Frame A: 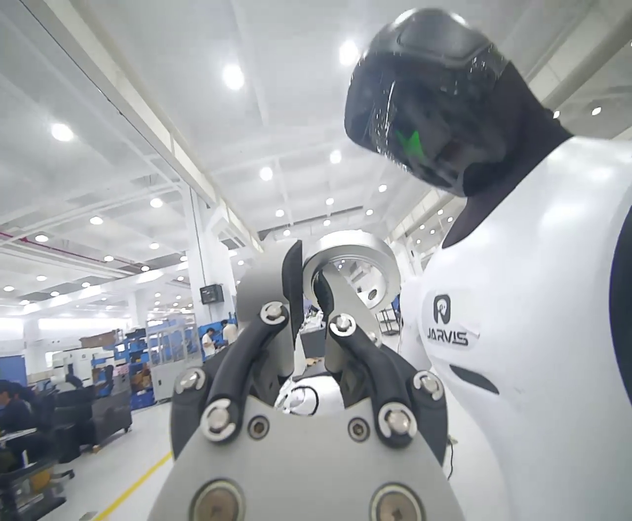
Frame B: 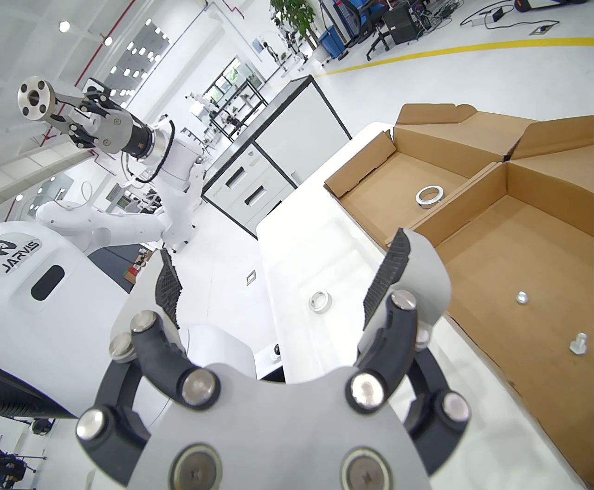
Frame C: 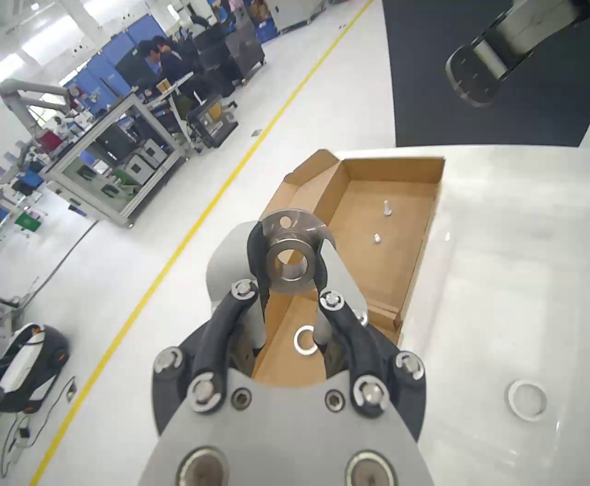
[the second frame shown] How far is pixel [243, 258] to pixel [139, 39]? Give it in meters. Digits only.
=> 5.49
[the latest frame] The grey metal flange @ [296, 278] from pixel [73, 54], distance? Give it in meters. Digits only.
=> 7.43
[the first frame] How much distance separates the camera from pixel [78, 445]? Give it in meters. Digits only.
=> 2.92
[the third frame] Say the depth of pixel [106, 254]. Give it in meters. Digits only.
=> 2.42
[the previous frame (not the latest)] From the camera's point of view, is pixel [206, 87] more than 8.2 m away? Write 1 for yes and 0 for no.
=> 0
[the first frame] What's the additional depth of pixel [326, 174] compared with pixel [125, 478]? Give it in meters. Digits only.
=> 3.91
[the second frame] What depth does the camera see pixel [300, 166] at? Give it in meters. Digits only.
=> 1.10
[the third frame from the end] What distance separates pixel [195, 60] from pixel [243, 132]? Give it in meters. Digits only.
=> 1.35
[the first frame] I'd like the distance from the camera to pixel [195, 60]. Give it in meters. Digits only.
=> 3.26
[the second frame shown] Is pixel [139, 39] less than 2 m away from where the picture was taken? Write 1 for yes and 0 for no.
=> 0
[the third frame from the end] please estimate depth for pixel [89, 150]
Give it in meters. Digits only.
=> 3.85
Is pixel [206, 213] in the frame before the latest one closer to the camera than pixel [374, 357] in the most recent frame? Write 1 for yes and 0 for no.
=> 0
